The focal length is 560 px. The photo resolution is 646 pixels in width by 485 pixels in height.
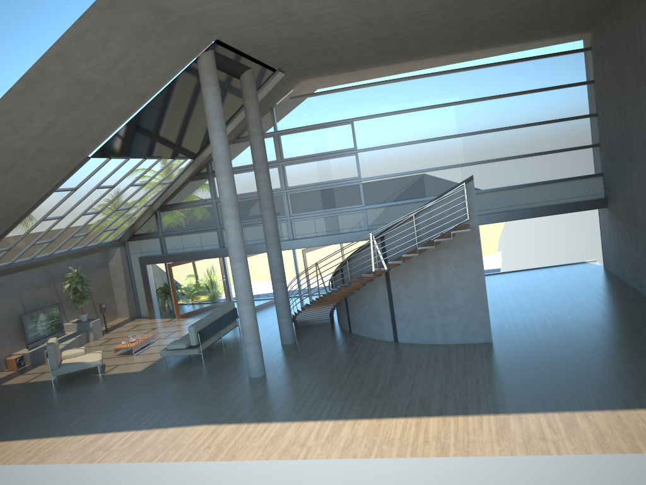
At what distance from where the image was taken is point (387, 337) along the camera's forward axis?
13.3 metres

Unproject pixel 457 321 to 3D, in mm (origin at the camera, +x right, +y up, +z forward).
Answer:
(2943, -1738, 12283)

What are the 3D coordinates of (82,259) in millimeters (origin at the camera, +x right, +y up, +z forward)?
(-8456, -610, 19656)

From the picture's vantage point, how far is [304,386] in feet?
36.7

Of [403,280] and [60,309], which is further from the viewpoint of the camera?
[60,309]

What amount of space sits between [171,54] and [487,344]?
8.76m

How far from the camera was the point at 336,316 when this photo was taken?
16507 mm

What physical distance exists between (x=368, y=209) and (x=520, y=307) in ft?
18.0

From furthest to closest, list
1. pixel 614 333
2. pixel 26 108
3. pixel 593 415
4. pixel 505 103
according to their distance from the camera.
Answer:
pixel 505 103
pixel 614 333
pixel 26 108
pixel 593 415

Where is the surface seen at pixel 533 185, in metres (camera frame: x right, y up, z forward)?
(6.41, 1.72, 17.04)

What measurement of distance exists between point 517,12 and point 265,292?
11632mm

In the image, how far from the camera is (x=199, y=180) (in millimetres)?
18840

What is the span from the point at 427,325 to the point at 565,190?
24.6 ft

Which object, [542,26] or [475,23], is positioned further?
[542,26]

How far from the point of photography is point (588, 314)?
13111mm

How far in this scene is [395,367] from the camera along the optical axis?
1145cm

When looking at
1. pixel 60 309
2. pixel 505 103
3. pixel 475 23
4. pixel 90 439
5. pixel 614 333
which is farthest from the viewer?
pixel 60 309

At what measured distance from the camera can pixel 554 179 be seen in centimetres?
1693

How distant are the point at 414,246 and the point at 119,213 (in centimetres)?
964

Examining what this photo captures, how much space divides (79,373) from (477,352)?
10009mm

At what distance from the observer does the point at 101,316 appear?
66.6 ft

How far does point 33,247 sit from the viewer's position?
1508 cm

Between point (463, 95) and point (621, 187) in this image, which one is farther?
point (463, 95)
